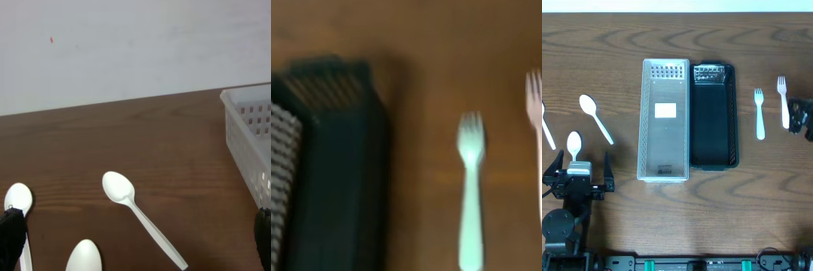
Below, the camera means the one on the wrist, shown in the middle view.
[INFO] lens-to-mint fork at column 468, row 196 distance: 14.5 in
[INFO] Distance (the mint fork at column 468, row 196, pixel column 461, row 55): 6.4 in
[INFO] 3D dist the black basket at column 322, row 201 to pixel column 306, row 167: 1.9 in
